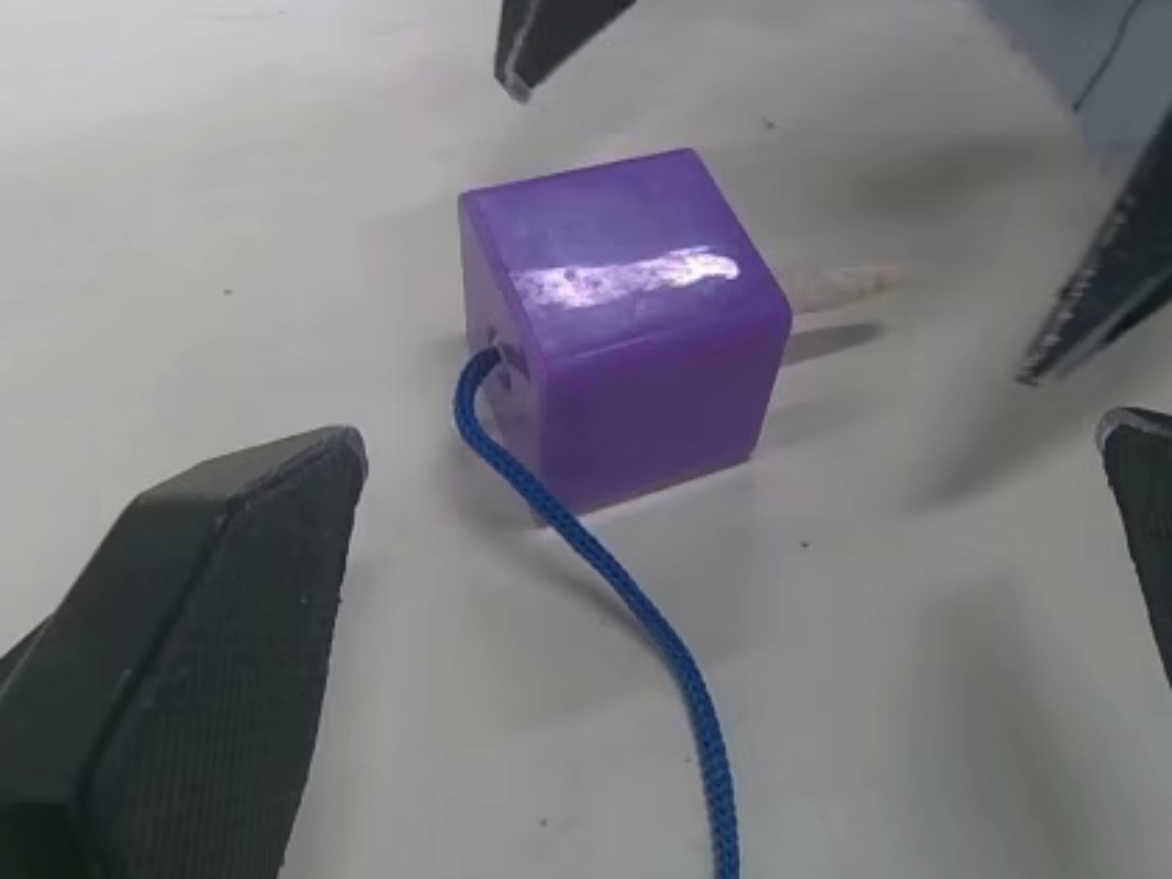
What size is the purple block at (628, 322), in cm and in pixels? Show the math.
Real size ≈ 3.8 cm
Edges: (584, 172), (675, 480)
Size in pixels = √((675 − 584)² + (480 − 172)²) = 321 px
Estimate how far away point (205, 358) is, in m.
0.142
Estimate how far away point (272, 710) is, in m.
0.078
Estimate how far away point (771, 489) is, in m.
0.136
